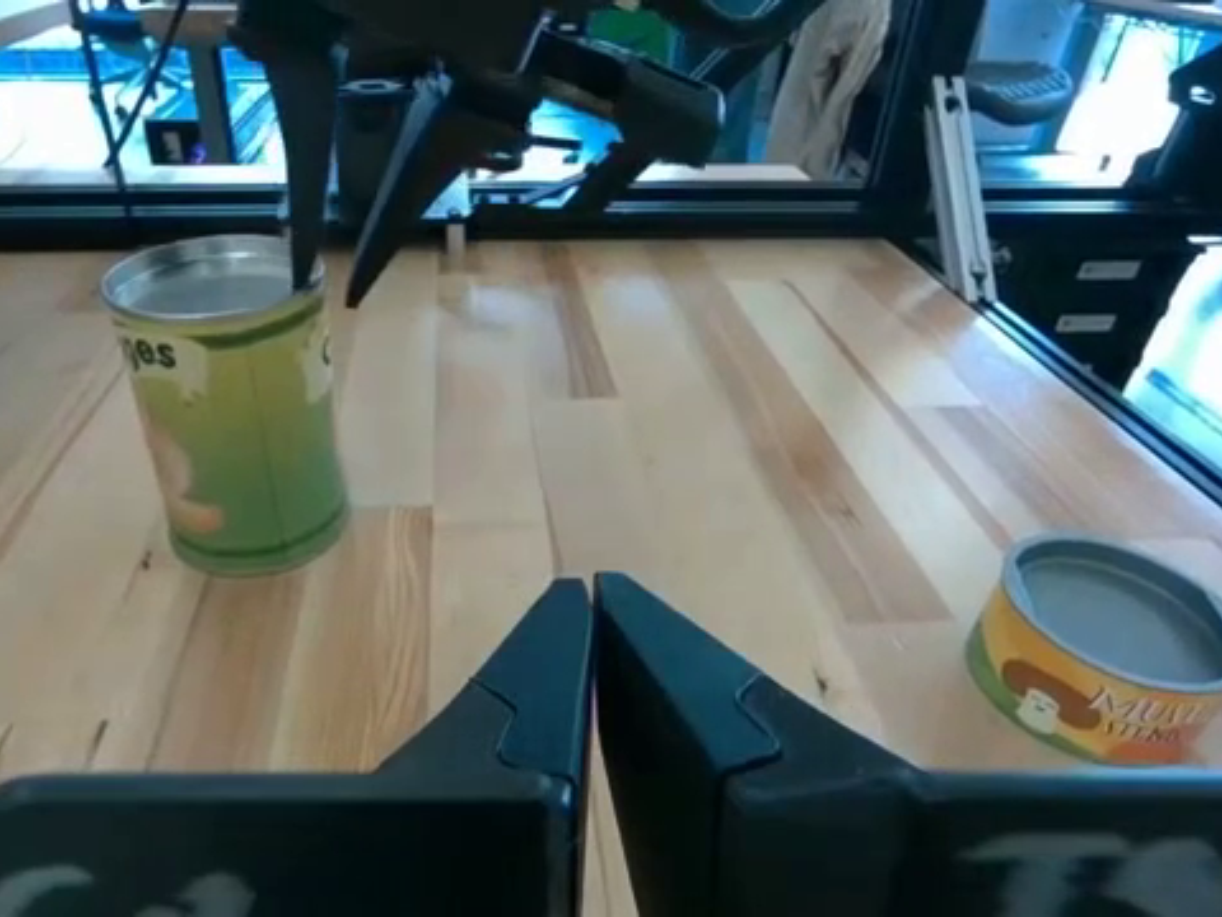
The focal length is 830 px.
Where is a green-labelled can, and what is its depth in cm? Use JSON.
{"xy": [227, 347], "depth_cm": 24.3}
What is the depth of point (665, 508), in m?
0.32
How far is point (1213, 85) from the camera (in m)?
0.56
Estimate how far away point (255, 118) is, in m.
1.96
